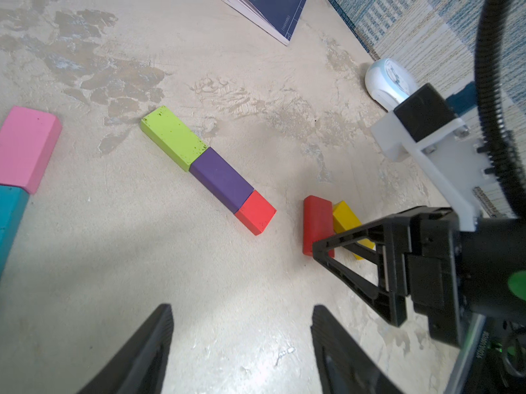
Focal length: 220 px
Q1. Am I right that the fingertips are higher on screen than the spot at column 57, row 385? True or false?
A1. True.

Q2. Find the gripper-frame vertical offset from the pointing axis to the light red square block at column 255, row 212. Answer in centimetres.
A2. 2.6 down

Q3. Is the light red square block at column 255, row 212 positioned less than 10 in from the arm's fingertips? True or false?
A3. True.

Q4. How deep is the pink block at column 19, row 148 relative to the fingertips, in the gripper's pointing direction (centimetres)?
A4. 9.5

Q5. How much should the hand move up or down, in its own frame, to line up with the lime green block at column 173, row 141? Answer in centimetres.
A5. 3.2 up

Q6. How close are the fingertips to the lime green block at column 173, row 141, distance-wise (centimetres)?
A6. 16.8

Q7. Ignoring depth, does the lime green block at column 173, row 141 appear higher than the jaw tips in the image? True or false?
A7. True.

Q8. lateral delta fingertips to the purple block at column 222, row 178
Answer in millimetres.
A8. 24 to the left

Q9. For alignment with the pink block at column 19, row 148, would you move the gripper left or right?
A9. left

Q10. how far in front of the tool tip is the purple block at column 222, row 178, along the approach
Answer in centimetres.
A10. 13.7

